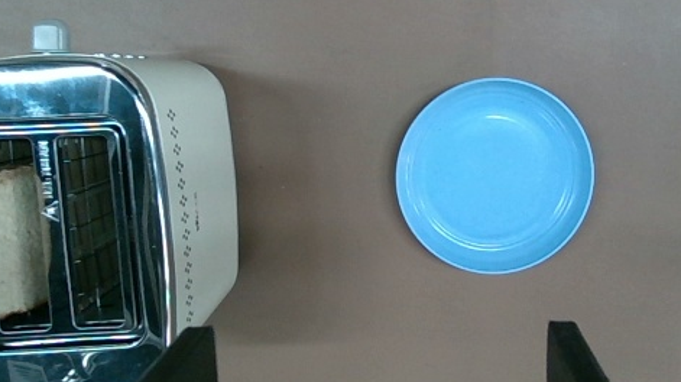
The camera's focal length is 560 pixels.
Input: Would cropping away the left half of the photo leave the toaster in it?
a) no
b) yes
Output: a
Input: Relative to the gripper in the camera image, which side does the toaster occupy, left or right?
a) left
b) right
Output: a
